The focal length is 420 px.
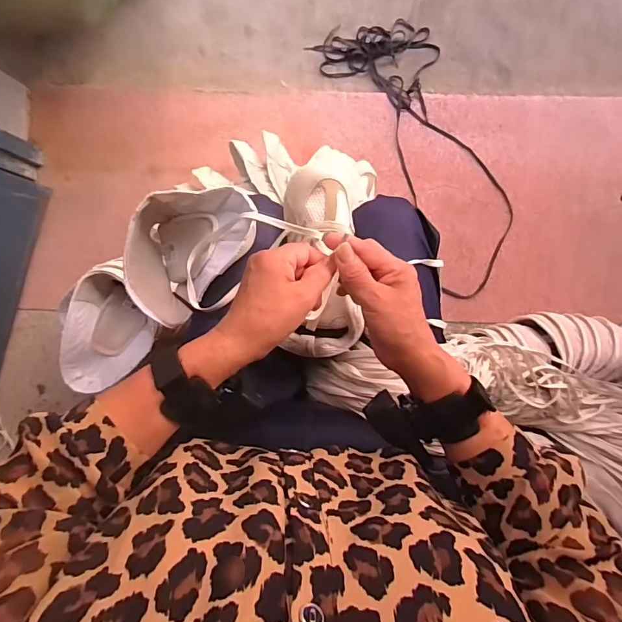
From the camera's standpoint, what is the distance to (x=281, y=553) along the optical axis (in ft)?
0.789

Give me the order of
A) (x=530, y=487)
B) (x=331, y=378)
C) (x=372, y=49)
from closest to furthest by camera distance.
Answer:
1. (x=530, y=487)
2. (x=331, y=378)
3. (x=372, y=49)

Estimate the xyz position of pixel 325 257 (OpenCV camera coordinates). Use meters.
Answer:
(0.012, -0.047, 0.362)

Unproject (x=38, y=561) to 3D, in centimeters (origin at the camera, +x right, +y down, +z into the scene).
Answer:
(-15.7, 14.3, 25.3)

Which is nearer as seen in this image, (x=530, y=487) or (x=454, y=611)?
(x=454, y=611)

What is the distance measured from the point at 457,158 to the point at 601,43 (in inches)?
15.71

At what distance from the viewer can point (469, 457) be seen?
340 mm

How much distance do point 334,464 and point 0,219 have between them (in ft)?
2.565

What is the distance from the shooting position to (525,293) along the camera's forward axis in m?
0.926

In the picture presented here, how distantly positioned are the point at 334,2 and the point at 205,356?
920 millimetres

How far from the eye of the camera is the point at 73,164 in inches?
34.97

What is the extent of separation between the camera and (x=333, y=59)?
0.887 meters

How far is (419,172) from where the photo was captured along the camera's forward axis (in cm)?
89.1

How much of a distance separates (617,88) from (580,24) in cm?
16.1

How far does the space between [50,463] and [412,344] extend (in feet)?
0.867

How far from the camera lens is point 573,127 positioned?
35.23 inches

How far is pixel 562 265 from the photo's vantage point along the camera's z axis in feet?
3.050

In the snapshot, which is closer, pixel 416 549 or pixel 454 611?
pixel 454 611

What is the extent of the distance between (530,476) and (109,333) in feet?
2.182

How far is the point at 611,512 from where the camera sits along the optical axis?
79.1 centimetres

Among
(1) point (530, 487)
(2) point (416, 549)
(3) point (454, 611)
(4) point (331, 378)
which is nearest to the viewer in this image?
(3) point (454, 611)

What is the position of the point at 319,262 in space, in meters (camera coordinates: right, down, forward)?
(0.007, -0.042, 0.357)

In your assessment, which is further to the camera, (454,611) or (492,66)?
(492,66)
